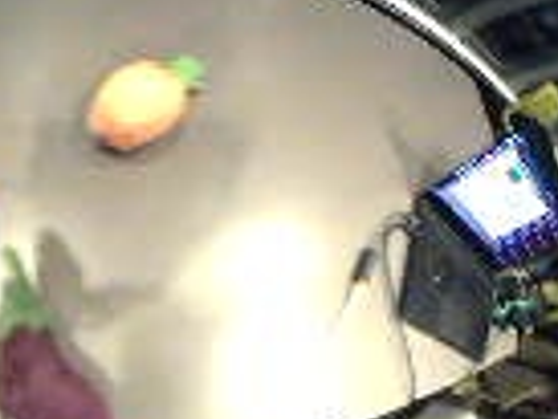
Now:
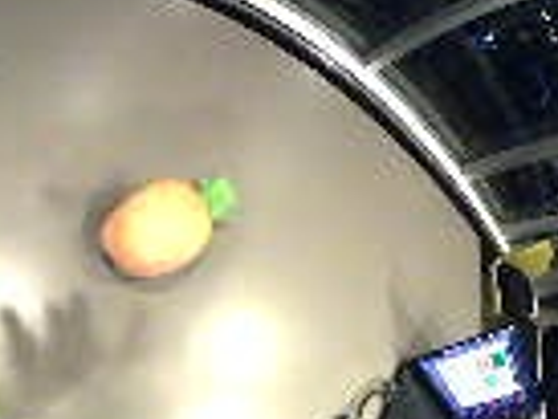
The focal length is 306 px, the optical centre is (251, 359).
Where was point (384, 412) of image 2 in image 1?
[412, 249]
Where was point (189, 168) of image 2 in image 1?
[153, 53]
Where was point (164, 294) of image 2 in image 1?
[159, 162]
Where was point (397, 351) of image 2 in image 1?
[408, 185]
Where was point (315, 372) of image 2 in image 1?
[328, 208]
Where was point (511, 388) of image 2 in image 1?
[538, 209]
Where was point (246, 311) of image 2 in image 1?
[241, 160]
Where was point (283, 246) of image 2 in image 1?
[261, 99]
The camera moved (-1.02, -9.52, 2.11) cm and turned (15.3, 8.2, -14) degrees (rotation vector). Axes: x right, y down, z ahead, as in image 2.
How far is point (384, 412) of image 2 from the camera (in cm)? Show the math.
In image 1: (412, 249)
Lens distortion: too large to triangulate
Depth ≈ 53.6 cm
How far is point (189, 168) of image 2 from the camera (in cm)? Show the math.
In image 1: (153, 53)
Lens distortion: too large to triangulate
Depth ≈ 33.9 cm
